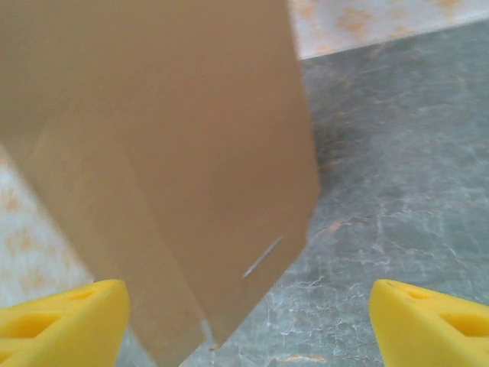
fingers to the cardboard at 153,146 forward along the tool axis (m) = 0.108
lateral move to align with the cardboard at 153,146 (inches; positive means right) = -2.3
